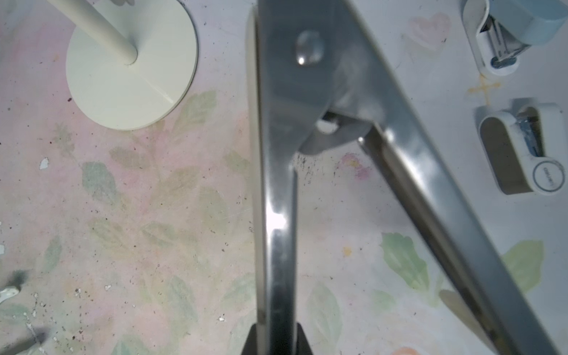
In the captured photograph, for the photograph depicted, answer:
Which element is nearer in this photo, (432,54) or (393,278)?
(393,278)

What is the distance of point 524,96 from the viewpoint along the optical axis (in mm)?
223

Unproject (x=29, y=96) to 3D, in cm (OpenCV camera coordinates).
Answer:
(-27.6, -8.2, 25.4)

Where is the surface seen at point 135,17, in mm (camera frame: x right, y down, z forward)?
(-155, -154, 255)

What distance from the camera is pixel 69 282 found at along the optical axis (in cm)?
22.2

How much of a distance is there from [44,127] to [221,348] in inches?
10.97

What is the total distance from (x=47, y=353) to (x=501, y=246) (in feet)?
1.385

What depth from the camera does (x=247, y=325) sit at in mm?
208

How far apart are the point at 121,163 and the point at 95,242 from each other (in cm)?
7.7

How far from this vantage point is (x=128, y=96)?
0.242 metres

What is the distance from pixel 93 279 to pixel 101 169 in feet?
0.334

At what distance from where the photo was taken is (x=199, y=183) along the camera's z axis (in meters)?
0.229

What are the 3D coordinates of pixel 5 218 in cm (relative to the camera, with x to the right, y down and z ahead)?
(-29.1, 3.9, 23.6)

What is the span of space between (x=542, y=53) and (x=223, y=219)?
1.008 ft

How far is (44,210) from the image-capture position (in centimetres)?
23.4

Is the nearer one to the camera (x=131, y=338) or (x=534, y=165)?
(x=534, y=165)

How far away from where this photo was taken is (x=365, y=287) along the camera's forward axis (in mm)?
208

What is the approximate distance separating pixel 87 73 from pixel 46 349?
26.1 centimetres

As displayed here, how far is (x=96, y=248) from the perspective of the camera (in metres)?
0.226

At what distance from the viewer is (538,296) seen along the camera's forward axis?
20.0cm

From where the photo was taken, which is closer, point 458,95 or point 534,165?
point 534,165
